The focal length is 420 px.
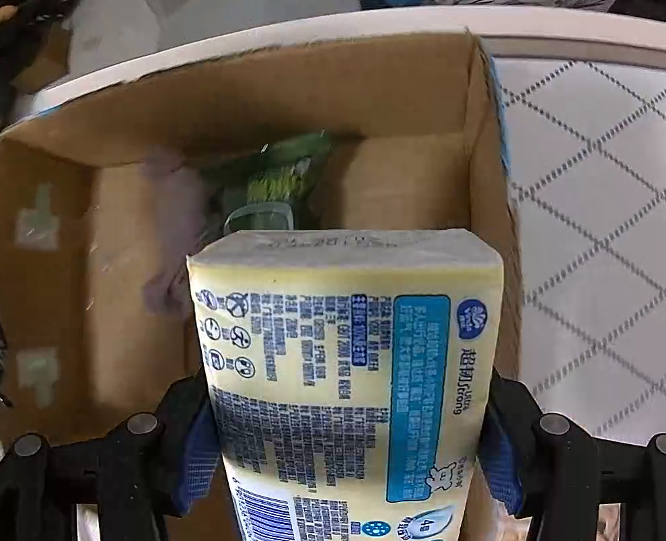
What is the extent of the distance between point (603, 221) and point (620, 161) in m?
0.044

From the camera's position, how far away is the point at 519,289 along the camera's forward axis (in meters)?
0.141

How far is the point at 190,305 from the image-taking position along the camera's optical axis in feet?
0.844

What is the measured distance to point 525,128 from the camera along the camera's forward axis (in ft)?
0.784

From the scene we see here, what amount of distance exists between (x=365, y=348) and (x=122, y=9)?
5.657ft

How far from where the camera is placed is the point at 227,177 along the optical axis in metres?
0.232

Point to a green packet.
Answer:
(276, 181)

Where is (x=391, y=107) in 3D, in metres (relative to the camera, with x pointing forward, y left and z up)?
(0.213, -0.032, 0.089)

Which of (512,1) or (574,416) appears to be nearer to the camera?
(574,416)

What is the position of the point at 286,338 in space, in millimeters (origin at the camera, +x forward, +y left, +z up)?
(82, 9, -14)

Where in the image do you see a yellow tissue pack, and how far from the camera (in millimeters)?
[342,383], 83 millimeters

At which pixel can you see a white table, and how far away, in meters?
(619, 208), 0.224 meters

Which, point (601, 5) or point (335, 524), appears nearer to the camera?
point (335, 524)

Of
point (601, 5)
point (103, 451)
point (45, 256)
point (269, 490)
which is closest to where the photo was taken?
point (103, 451)

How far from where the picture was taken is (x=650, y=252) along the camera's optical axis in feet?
0.717

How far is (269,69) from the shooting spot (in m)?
0.178

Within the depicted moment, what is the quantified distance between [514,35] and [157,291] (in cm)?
30.2

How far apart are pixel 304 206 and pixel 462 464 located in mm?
174

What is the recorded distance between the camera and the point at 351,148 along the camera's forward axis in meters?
0.259

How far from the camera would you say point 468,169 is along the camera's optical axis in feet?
0.793
